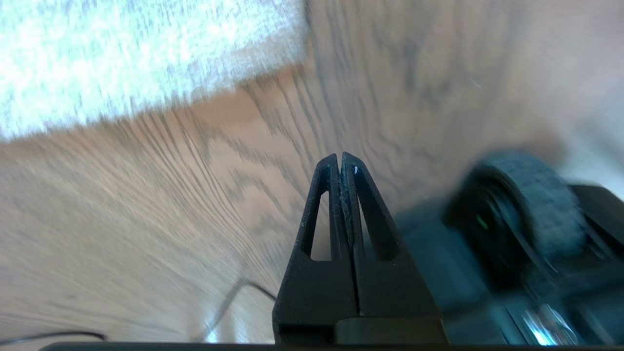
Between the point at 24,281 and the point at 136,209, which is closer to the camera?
the point at 136,209

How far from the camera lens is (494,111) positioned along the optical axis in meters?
0.356

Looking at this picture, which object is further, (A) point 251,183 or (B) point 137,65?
(A) point 251,183

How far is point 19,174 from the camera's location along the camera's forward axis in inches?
9.74

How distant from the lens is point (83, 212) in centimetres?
30.4

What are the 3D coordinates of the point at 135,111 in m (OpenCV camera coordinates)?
(-0.129, -0.051, 0.231)

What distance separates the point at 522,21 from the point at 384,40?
125mm

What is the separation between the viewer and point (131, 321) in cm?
57.5

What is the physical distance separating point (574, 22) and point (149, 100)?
0.357 m

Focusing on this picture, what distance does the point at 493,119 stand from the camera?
1.213ft

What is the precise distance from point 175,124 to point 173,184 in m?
0.079

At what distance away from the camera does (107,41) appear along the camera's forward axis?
171 mm

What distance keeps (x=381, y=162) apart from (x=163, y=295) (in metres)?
0.416

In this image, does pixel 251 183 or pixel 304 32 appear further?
pixel 251 183

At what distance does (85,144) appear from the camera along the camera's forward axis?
24.1 centimetres

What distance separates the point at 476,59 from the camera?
28.3cm

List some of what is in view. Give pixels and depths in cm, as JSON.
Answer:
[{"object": "brown wood floor", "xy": [146, 220], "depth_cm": 34.0}]

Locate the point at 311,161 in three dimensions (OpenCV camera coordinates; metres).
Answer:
(-0.001, -0.020, 0.337)
